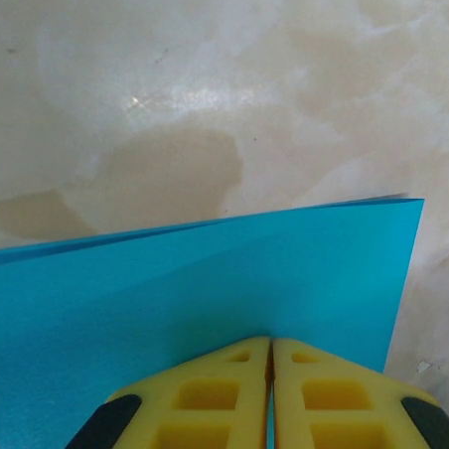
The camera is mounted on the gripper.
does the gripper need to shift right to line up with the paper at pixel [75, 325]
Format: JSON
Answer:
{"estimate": false}
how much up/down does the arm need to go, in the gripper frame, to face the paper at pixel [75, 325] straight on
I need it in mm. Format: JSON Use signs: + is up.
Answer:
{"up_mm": 27}
